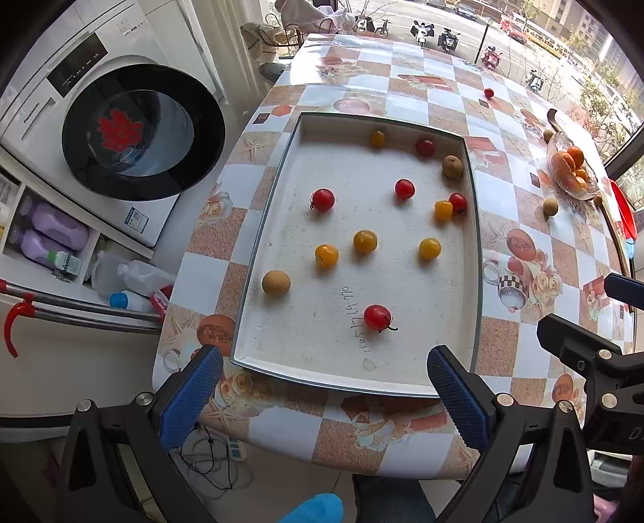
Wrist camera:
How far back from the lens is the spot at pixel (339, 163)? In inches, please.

10.7

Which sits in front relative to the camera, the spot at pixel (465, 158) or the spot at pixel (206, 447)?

spot at pixel (465, 158)

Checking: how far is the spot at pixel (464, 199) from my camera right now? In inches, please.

9.2

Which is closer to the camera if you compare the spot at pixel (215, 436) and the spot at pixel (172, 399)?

spot at pixel (172, 399)

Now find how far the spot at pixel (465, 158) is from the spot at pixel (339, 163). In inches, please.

6.1

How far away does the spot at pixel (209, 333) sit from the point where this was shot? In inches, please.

9.2

